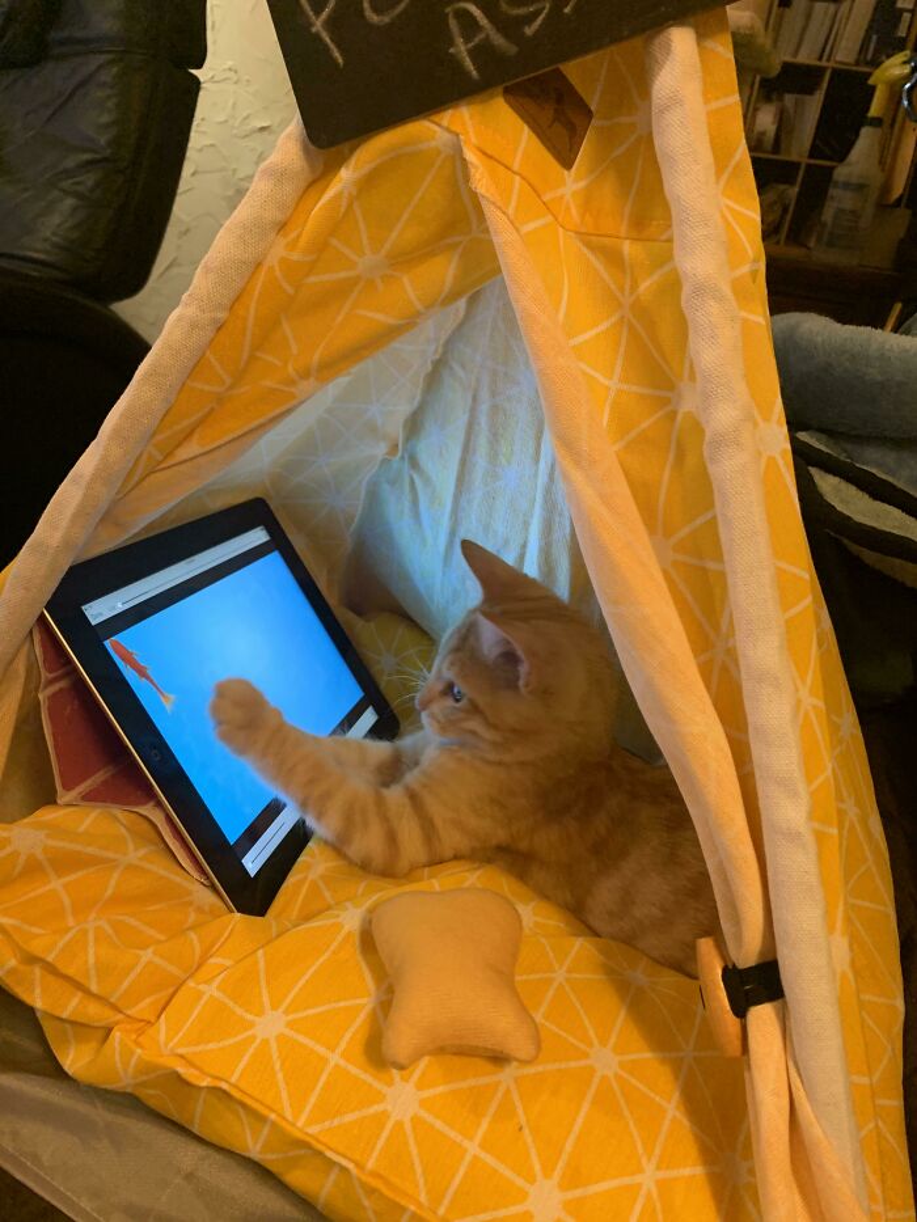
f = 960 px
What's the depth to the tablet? Close to 53.7 centimeters.
